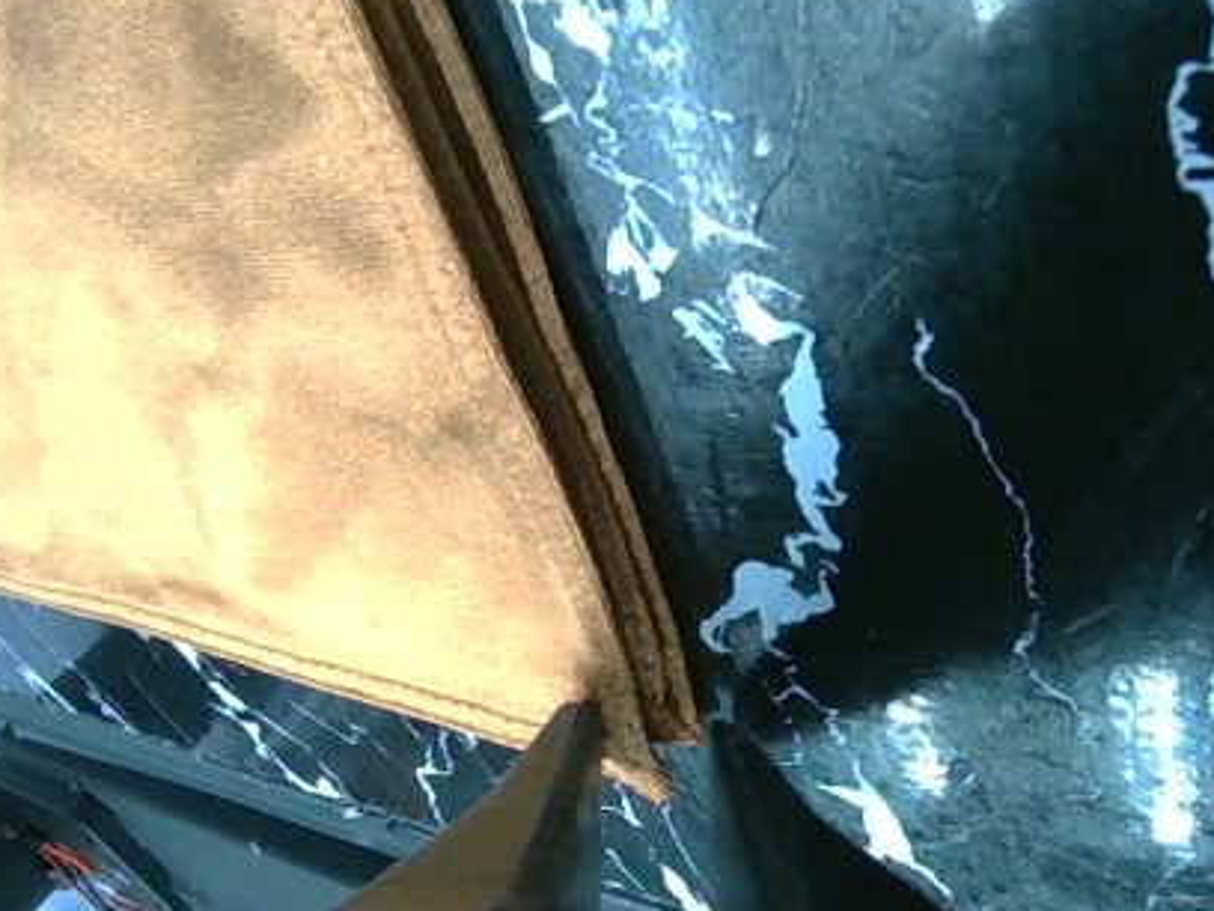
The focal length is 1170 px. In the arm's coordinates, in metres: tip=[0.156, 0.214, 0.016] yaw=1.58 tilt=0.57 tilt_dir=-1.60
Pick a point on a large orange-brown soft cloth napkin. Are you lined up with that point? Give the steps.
Large orange-brown soft cloth napkin: pixel (117, 245)
Going straight down, the gripper lands at: (666, 718)
Offset right in the picture ≈ -0.081 m
Offset up in the picture ≈ 0.045 m
Picture right, in the arm's axes = (cos(yaw), sin(yaw)) = (cos(1.58), sin(1.58)) = (-0.009, 1.000)
Picture up, in the arm's axes = (-sin(yaw), cos(yaw)) = (-1.000, -0.009)
Move = offset right * picture right + offset up * picture up = -0.081 * (-0.009, 1.000) + 0.045 * (-1.000, -0.009) = (-0.044, -0.081) m
New position = tip + move = (0.156, 0.214) + (-0.044, -0.081) = (0.112, 0.133) m
Length of the move = sqrt((-0.044)^2 + (-0.081)^2) = 0.092 m
Lined up (within 0.02 m)? 0.092 >= 0.02, so no
